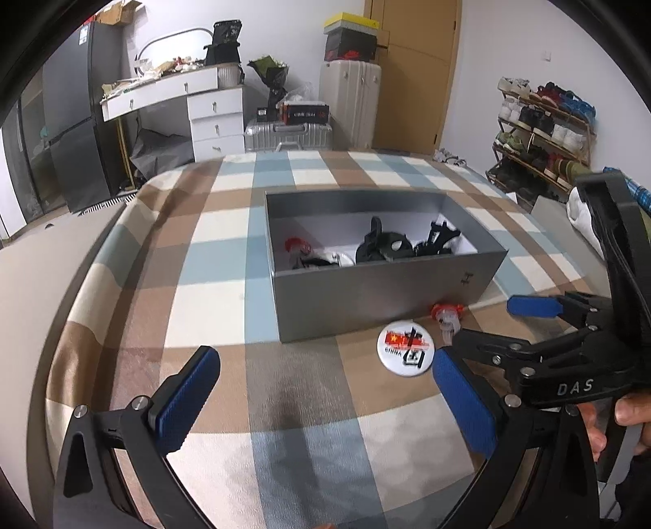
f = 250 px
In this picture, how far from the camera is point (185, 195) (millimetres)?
approx. 313mm

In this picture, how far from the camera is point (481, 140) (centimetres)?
approx. 156.3cm

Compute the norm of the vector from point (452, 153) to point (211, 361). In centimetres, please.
approx. 243.4cm

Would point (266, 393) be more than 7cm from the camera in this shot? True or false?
true

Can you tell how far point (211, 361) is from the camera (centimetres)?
approx. 9.7cm

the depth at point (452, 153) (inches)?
approx. 75.7in

